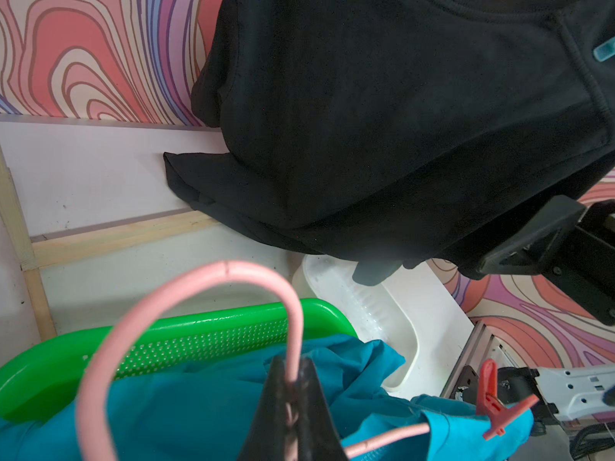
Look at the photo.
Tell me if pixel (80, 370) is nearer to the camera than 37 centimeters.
Yes.
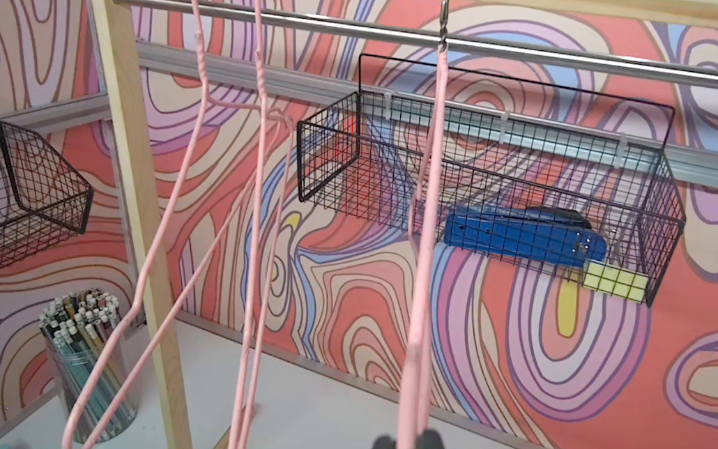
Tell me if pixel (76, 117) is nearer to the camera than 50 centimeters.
No.
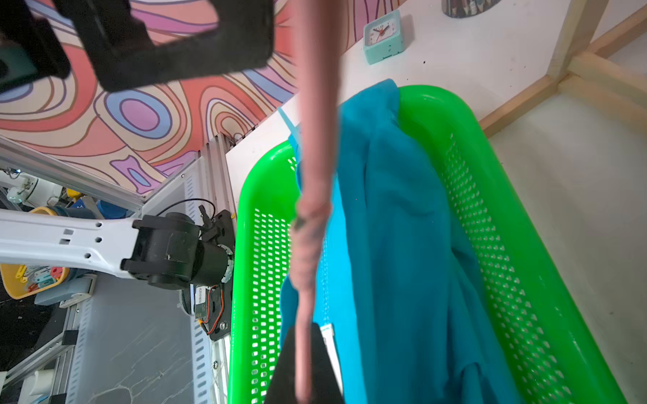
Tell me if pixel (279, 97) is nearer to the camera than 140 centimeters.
Yes.
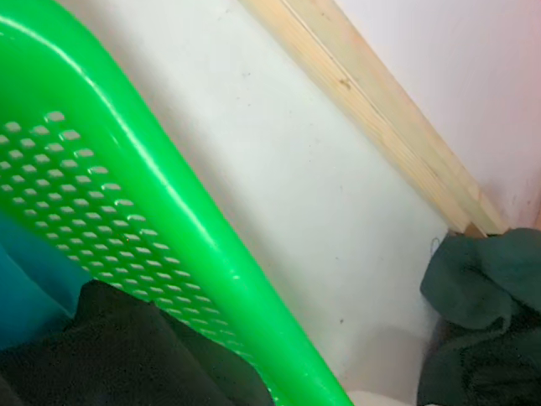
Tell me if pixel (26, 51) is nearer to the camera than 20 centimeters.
Yes.
